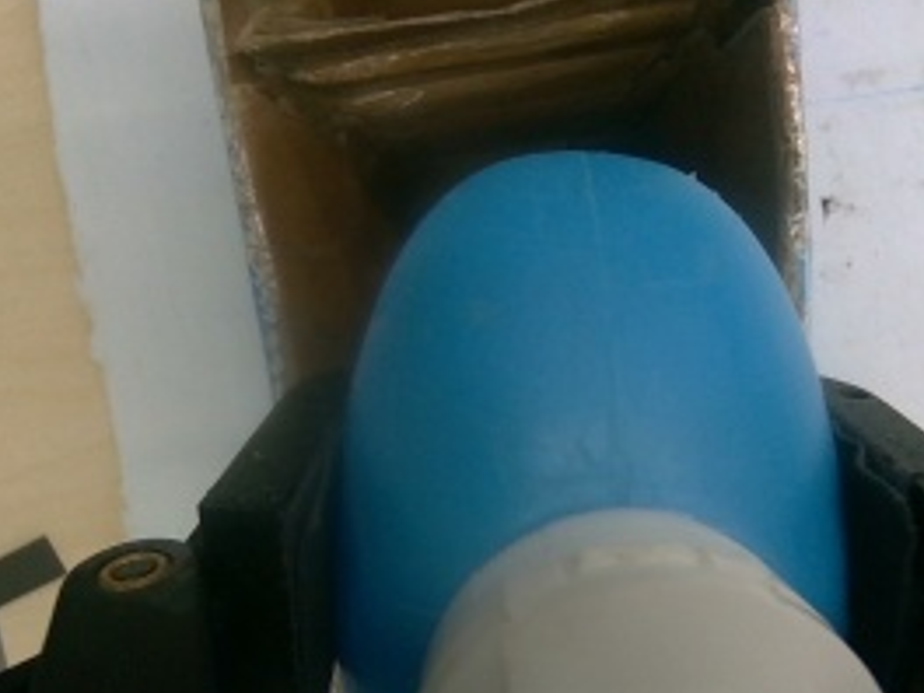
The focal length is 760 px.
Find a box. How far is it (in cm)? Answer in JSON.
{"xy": [418, 64], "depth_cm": 17.1}
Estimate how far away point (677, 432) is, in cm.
7.6
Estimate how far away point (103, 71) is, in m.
0.301
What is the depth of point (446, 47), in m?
0.165
